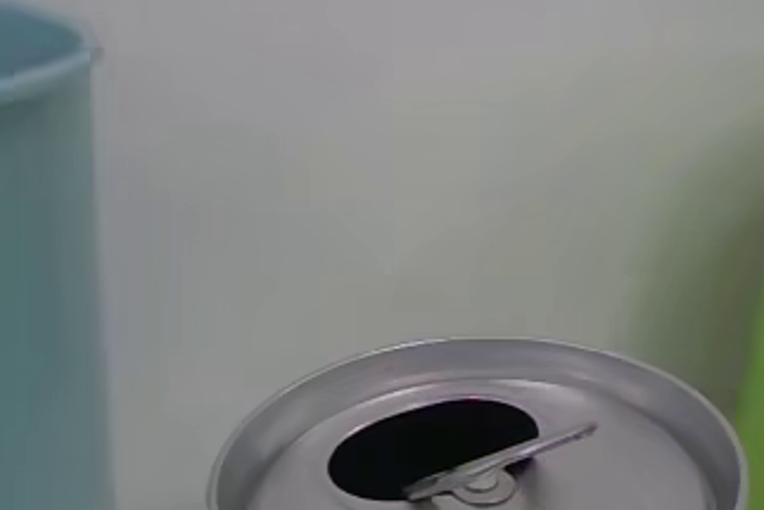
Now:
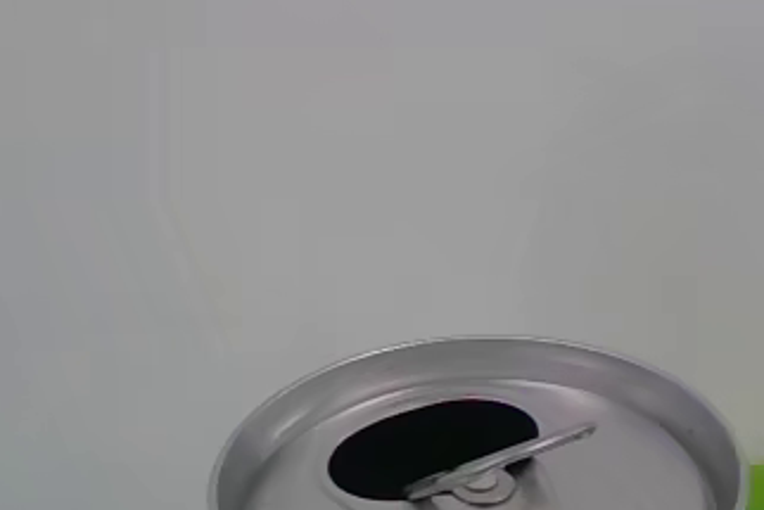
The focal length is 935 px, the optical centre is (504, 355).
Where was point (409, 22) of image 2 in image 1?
out of view
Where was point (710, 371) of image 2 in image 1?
out of view
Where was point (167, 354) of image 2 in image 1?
out of view
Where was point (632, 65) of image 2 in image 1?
out of view
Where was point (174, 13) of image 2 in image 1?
out of view
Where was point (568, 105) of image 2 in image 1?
out of view
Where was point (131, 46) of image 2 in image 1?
out of view
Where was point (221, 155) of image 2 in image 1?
out of view
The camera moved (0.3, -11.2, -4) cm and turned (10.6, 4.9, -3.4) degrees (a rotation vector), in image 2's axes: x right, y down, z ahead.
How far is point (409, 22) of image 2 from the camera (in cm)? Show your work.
Same point in image 1: out of view, so can't triangulate
Estimated depth ≈ 34.9 cm
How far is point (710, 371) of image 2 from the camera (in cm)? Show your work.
Same point in image 1: out of view, so can't triangulate
Estimated depth ≈ 48.9 cm
